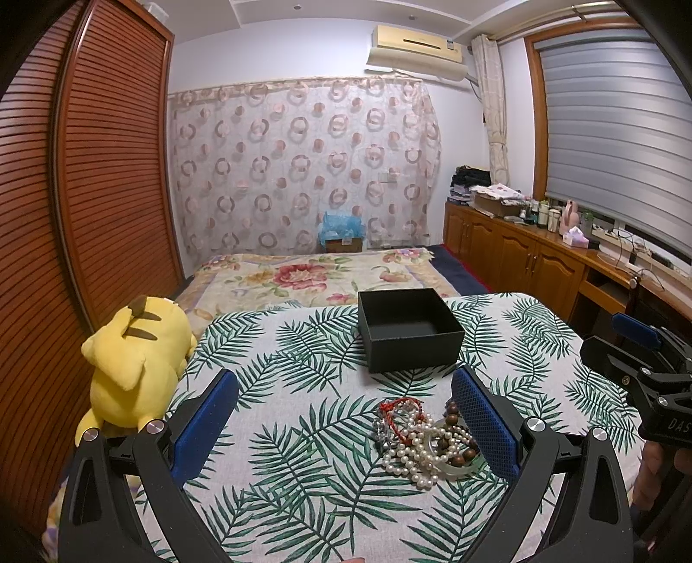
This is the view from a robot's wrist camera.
nearest pick (the yellow plush toy at (134, 360), the spot at pixel (310, 174)) = the yellow plush toy at (134, 360)
sensor-to-spot at pixel (267, 411) distance = 11.0 inches
d(the spot at pixel (310, 174), the yellow plush toy at (134, 360)) = 76.0 inches
the spot at pixel (414, 450) distance from lens = 8.7 inches
